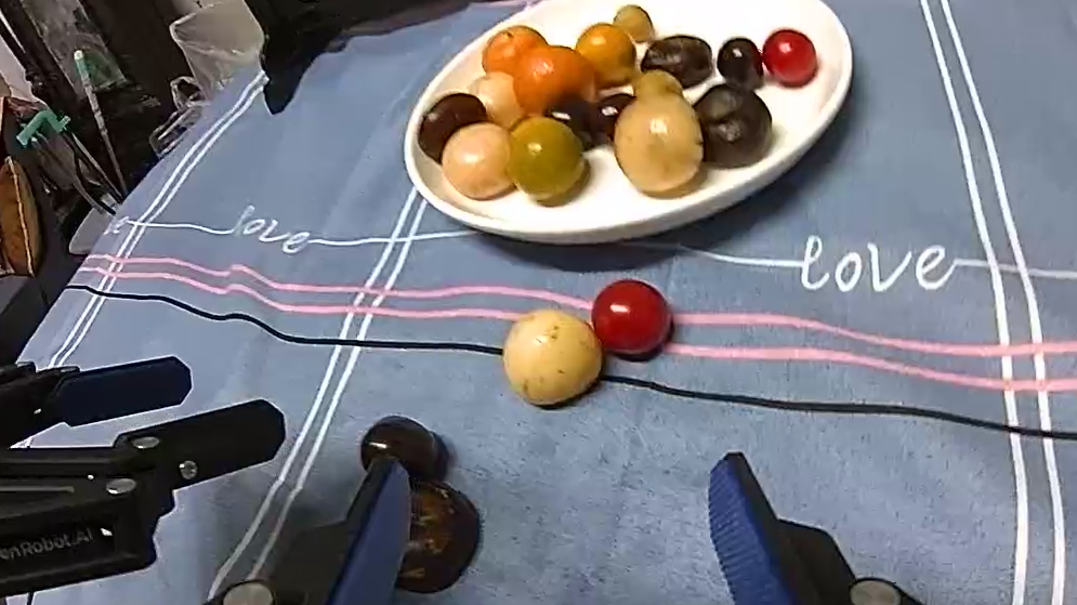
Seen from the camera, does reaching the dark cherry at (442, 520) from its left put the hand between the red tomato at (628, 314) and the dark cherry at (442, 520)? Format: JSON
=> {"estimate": "no"}
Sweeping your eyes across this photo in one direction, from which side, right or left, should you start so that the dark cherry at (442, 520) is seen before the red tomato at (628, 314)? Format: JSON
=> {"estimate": "left"}
